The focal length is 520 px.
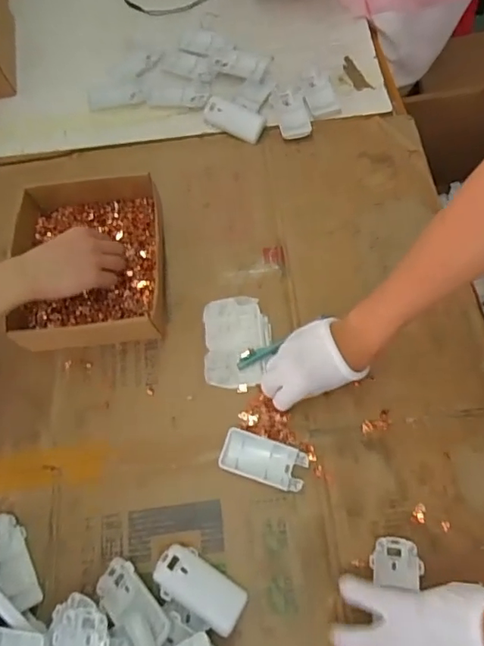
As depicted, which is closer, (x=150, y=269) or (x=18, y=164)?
(x=150, y=269)

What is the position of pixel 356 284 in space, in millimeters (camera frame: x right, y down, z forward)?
(148, -51, 665)

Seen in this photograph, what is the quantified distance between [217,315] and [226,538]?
0.256 meters

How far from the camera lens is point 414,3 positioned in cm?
76.7

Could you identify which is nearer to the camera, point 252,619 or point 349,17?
point 252,619

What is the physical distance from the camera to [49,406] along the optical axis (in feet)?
2.070

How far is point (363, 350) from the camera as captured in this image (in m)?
0.536

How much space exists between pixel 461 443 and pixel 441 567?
0.428 feet

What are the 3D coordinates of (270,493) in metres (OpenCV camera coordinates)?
(0.031, 0.185, 0.581)

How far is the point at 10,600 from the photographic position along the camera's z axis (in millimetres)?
536

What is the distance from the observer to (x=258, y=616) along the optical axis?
54.0 cm

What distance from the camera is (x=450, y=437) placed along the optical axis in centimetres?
59.3

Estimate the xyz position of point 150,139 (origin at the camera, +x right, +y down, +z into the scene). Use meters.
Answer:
(-0.136, -0.274, 0.758)

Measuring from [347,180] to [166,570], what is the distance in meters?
0.532

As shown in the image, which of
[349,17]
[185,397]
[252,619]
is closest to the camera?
[252,619]

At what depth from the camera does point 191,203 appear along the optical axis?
71.9 centimetres

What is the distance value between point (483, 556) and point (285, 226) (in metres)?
0.441

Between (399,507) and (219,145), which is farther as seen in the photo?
(219,145)

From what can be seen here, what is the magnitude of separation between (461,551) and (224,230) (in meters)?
0.469

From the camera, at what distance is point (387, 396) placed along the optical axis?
0.608 metres

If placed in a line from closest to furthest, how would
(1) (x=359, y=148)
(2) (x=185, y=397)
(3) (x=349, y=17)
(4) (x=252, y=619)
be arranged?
(4) (x=252, y=619)
(2) (x=185, y=397)
(1) (x=359, y=148)
(3) (x=349, y=17)

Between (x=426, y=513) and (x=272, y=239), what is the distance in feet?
1.229

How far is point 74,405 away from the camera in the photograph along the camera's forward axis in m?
0.629
